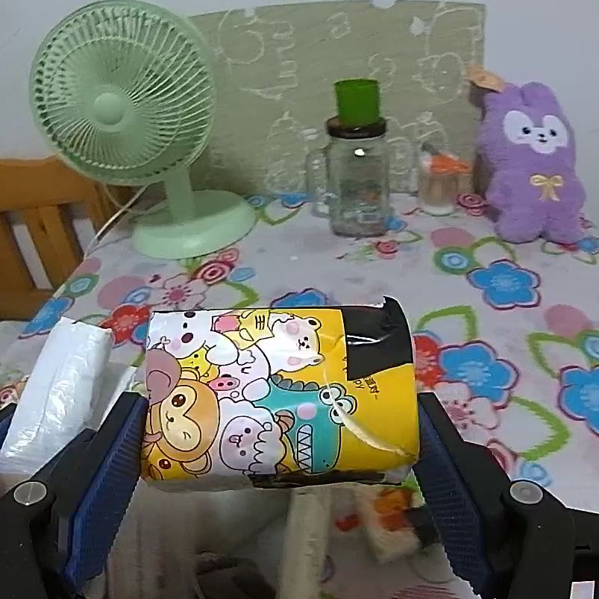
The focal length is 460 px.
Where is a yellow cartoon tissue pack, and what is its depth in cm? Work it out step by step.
Position in the image: (258, 396)
Opposite edges: (150, 400), (415, 388)
Apparent size = sqrt((415 - 150)^2 + (400 - 388)^2) = 265 px
Real size: about 6.8 cm
Distance from the camera = focal length * real size / apparent size = 460 * 6.8 / 265 = 11.8 cm
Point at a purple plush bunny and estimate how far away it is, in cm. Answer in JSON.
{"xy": [527, 140], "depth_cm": 49.4}
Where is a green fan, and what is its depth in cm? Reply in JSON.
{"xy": [121, 89], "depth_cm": 41.3}
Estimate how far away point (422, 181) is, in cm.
58.8
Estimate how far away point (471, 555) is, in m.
0.067
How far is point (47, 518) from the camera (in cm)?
6.9
